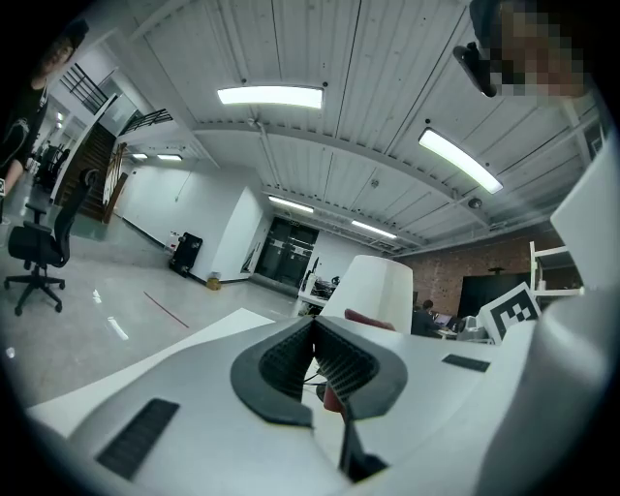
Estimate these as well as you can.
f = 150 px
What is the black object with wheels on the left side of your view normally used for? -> Sitting on
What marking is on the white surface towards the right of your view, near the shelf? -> It has a black-and-white square marker pattern, like a fiducial tag.
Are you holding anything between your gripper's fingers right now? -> No, I don't appear to be holding anything; the tips of my fingers are together with an empty gap behind them.
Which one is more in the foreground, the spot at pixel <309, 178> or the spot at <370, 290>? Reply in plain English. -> The spot at <370, 290>, it seems.
